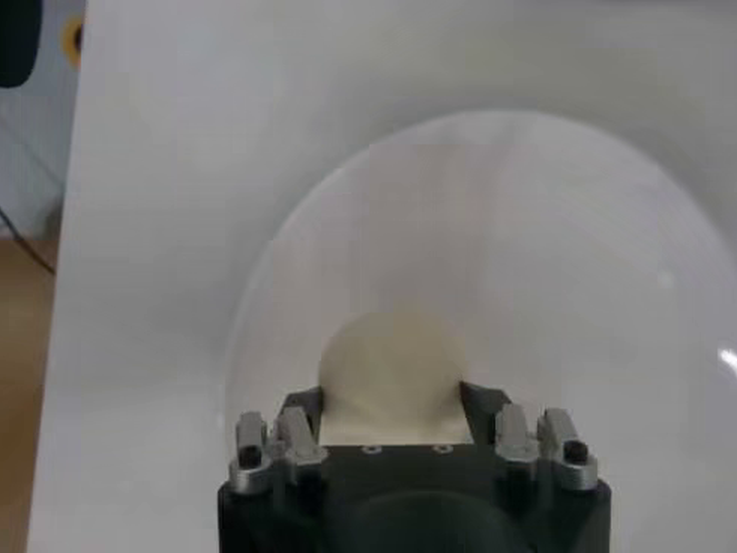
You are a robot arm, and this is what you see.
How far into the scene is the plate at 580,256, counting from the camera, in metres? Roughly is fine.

0.28

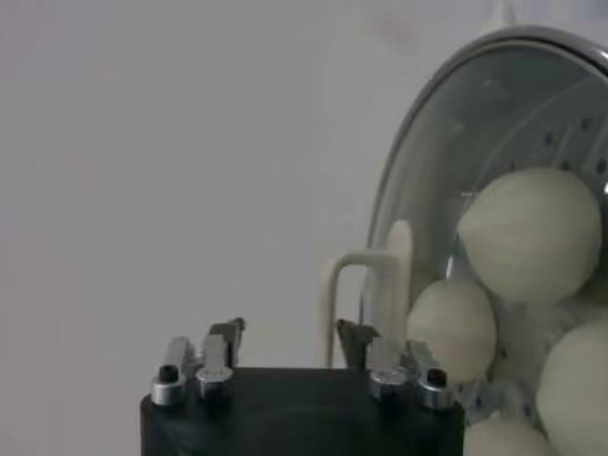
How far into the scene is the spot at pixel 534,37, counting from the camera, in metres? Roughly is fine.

0.20

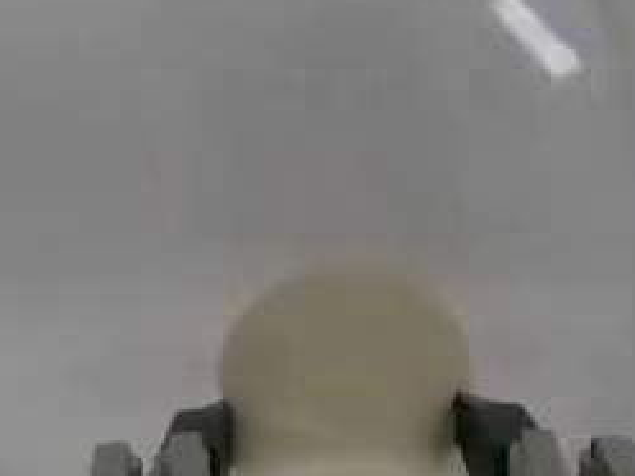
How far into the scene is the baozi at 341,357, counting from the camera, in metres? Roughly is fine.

0.23

